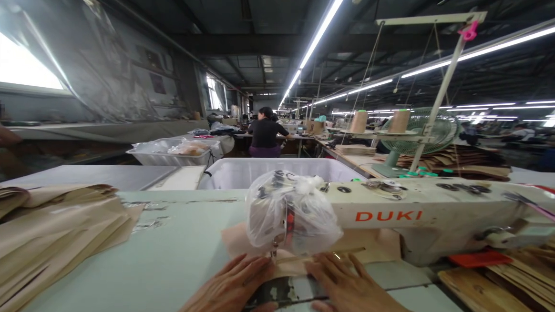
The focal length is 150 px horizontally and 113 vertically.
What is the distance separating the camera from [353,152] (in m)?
1.288

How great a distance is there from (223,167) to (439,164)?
1.404m

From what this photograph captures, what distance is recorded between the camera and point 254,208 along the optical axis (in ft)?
0.644

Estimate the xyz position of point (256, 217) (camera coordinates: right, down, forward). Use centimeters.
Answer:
(-2.8, 11.3, 19.8)

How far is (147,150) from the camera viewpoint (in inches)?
58.24

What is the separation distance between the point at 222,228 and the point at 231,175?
85.3 centimetres

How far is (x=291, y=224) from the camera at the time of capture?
161mm

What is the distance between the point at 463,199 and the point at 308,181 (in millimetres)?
258

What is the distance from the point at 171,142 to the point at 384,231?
219.0 cm

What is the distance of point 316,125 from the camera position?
274.1cm

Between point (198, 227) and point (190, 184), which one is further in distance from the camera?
point (190, 184)

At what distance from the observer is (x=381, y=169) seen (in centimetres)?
91.3

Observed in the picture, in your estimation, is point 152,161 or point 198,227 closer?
point 198,227

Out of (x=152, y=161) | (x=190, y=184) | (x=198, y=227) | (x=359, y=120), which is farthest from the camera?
(x=152, y=161)

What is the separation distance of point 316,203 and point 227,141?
1977 millimetres

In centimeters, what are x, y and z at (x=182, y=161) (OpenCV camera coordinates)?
(-87.7, 7.5, 142.4)

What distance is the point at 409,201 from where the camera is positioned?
0.207m

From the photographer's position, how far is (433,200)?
209 millimetres

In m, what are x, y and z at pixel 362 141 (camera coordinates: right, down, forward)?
(0.877, -0.196, 1.470)

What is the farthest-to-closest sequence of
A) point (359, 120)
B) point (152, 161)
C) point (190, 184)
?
point (152, 161) > point (190, 184) > point (359, 120)

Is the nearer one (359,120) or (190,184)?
(359,120)

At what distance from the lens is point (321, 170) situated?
122.5cm

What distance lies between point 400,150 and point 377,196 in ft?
3.131
